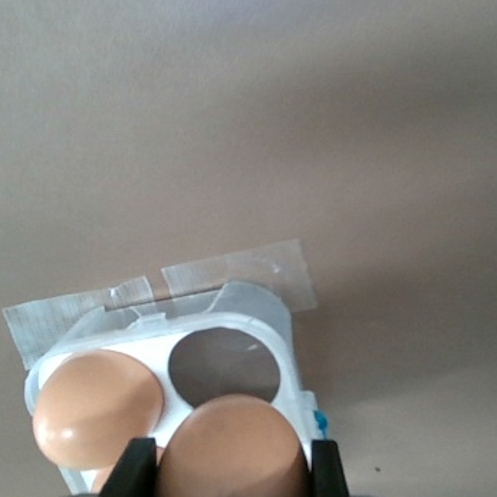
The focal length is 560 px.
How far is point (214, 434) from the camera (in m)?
0.15
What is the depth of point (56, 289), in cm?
23.3
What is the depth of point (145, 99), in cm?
20.1
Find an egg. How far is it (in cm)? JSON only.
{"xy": [101, 401], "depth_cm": 19.4}
